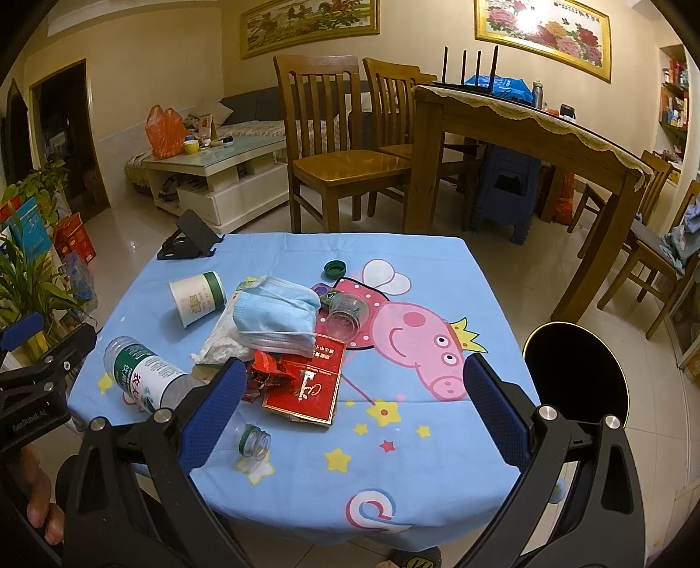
**Locate a red wrapper with one point.**
(269, 369)

**Point to a red cigarette box, then give the depth in centimeters.**
(306, 389), 24.0 cm

**Point (494, 170) vs point (511, 347), which is nearer the lens?**
point (511, 347)

**What's the distance to point (231, 279) from the camera position?**
40.5 cm

**how far away is the scale from the camera in this shot**
no scale in this image

**Camera distance of the blue cartoon tablecloth located at (394, 459)?**
20.0 cm

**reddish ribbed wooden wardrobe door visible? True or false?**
false

